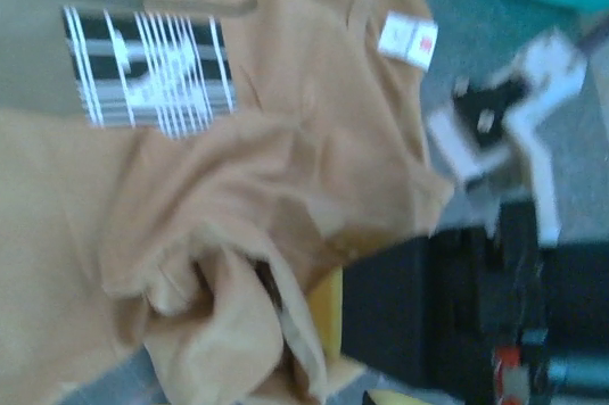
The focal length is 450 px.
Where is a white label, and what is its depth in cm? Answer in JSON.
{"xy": [408, 38], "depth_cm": 28.4}
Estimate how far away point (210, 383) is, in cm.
16.2
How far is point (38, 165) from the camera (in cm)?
16.9
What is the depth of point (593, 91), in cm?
47.5
